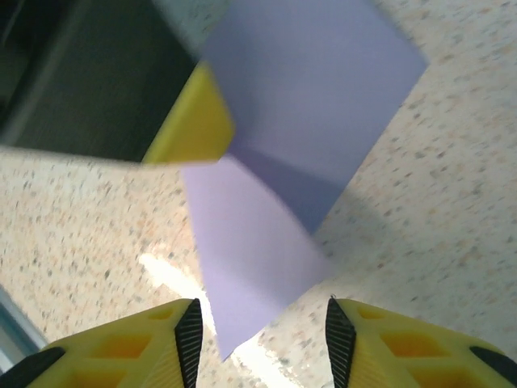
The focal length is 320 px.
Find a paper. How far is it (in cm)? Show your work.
Pixel: (261, 260)
Opposite edges: (241, 163), (277, 316)
Apparent span = sqrt((277 - 241)^2 + (316 - 163)^2) = 157 px
Physical span: about 9.0 cm
Distance from the camera = focal length * physical span / apparent span = 320 * 9.0 / 157 = 18.3 cm
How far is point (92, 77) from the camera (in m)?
0.08
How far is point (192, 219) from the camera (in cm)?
19.4
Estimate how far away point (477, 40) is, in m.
0.16
